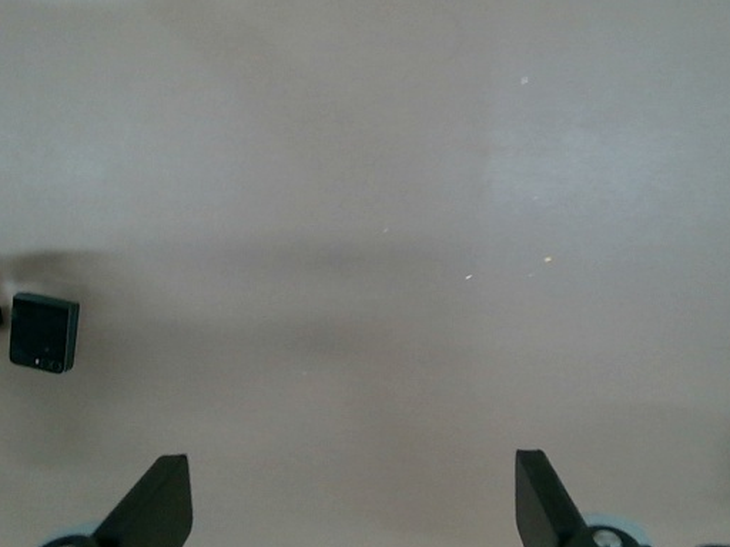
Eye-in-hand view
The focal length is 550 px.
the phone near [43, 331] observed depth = 642 millimetres
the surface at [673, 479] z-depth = 552 millimetres
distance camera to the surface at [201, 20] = 575 millimetres
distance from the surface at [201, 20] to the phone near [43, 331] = 389 millimetres
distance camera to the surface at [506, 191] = 544 millimetres
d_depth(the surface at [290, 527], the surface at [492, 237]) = 83 millimetres
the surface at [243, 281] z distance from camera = 606 millimetres
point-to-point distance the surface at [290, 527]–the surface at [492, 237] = 399 millimetres
